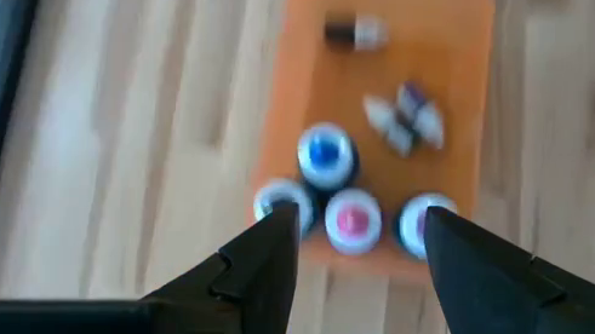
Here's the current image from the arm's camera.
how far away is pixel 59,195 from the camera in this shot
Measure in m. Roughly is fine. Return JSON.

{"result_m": 0.33}

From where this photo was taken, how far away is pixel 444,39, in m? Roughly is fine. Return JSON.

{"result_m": 0.29}

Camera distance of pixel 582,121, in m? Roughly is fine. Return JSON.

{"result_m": 0.26}

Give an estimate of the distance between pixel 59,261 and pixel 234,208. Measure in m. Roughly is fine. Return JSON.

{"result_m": 0.14}

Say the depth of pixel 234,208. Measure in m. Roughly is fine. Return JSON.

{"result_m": 0.30}

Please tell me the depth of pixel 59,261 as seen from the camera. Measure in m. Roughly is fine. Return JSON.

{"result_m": 0.32}

